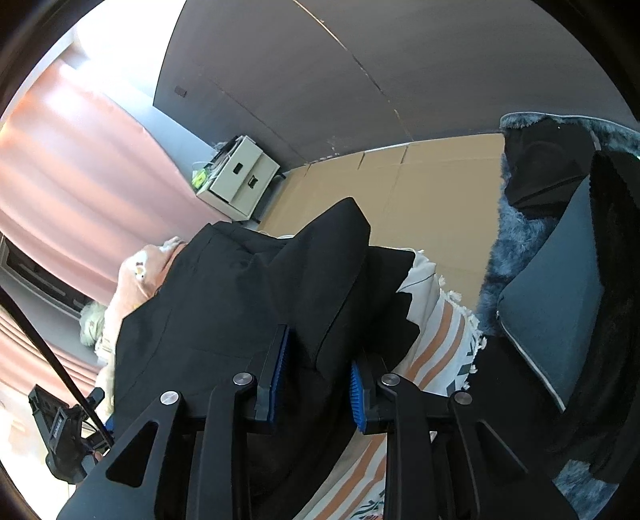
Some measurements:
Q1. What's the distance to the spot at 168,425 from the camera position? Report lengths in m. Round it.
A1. 0.05

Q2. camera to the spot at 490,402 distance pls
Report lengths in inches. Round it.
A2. 12

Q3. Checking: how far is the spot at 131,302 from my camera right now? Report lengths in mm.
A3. 830

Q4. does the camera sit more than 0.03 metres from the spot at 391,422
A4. yes

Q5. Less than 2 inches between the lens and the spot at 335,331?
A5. no

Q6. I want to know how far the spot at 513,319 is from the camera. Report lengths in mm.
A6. 309

